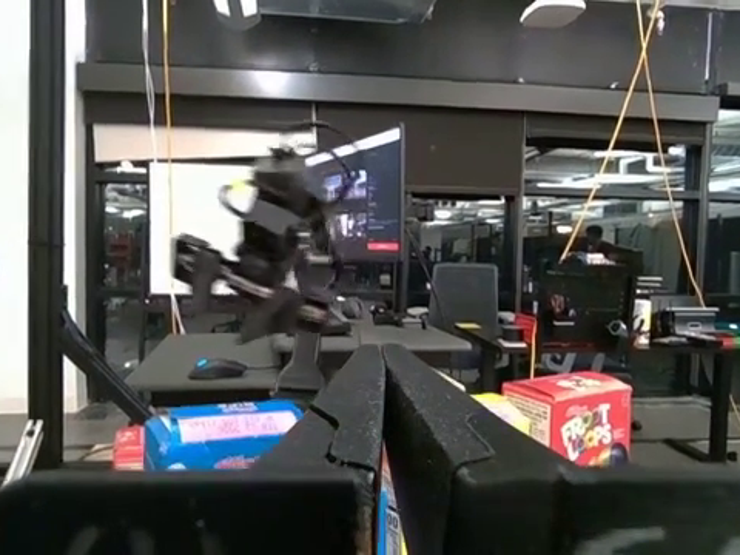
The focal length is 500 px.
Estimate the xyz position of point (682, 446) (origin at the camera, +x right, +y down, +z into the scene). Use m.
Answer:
(2.032, 1.104, 3.360)

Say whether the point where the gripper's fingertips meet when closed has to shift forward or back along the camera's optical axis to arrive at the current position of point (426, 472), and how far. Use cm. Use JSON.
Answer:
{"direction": "back", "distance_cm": 3.8}

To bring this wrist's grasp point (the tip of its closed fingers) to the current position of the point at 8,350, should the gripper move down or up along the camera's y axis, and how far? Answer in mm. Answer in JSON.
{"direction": "down", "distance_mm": 492}

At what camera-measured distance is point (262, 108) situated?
383.9cm

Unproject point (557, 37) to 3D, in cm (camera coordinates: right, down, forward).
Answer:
(147.9, -190.4, 403.4)

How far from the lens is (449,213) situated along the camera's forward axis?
3990 millimetres

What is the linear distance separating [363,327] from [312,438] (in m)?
1.47

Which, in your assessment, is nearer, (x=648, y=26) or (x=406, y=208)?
(x=406, y=208)

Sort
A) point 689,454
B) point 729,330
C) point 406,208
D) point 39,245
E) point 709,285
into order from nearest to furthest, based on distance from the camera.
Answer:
1. point 39,245
2. point 406,208
3. point 729,330
4. point 689,454
5. point 709,285

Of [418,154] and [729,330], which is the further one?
[418,154]

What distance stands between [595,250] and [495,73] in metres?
1.97

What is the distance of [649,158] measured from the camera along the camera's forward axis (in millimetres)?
4315

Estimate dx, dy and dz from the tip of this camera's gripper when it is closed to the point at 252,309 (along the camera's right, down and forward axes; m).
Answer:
(-0.131, 0.015, 0.421)

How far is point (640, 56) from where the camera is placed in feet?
13.50

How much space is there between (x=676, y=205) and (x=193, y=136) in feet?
13.25

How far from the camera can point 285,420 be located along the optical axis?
238 mm

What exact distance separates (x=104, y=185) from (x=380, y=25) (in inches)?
97.90

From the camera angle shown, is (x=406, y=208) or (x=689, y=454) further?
(x=689, y=454)

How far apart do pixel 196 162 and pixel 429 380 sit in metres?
4.01

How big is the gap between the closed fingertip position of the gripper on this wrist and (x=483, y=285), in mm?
3525

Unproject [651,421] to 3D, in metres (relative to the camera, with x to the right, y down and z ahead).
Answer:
(2.036, 1.048, 3.728)

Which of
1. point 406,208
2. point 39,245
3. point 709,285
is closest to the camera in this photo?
point 39,245

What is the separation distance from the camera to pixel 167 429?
215mm

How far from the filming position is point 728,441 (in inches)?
136.20

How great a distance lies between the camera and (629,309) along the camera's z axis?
2.66 m

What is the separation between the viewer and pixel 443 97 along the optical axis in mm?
3955

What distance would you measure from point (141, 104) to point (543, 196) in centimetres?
333.6
